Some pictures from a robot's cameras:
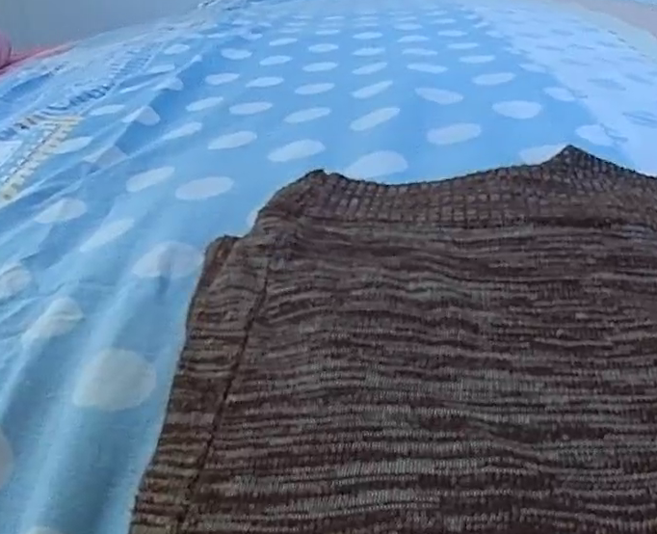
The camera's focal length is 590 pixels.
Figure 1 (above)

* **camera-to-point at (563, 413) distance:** 13.3 cm
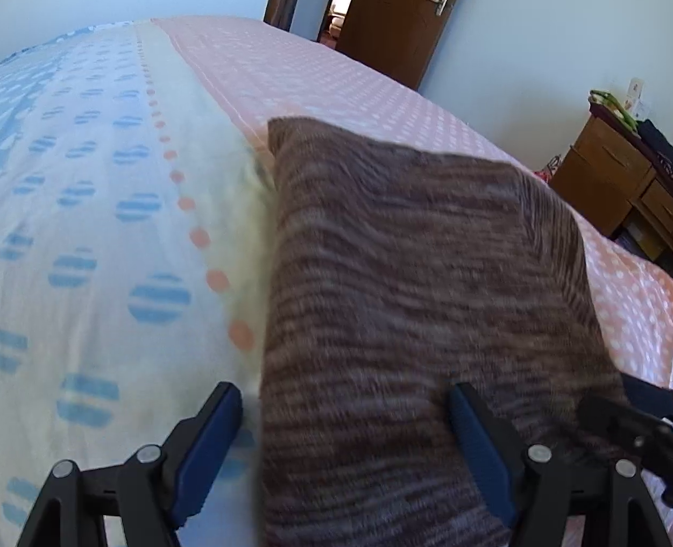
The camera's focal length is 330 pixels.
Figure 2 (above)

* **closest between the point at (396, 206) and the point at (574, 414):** The point at (574, 414)
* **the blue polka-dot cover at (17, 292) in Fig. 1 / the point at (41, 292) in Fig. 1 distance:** 1.5 cm
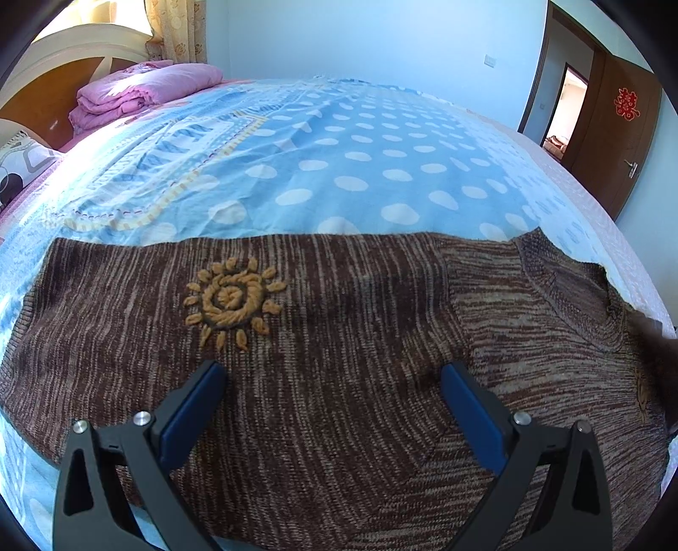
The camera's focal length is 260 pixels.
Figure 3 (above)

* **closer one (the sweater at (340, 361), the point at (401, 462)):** The point at (401, 462)
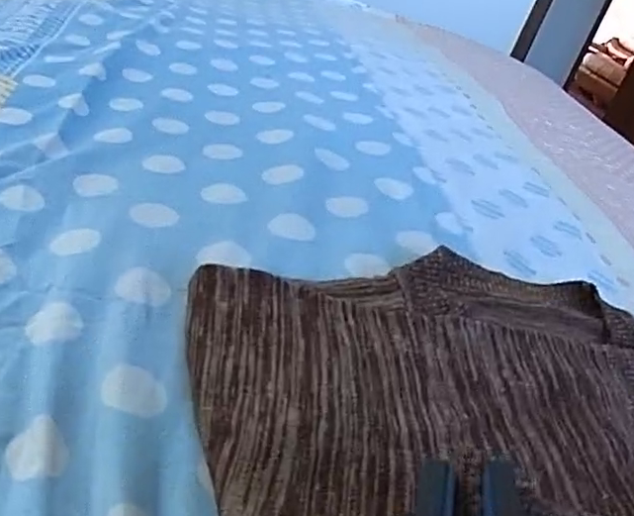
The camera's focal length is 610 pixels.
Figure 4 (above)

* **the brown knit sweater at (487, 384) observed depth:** 29.0 cm
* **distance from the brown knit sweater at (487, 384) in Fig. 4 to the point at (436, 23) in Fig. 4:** 224.6 cm
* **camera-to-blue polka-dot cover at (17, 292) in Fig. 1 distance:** 23.9 cm
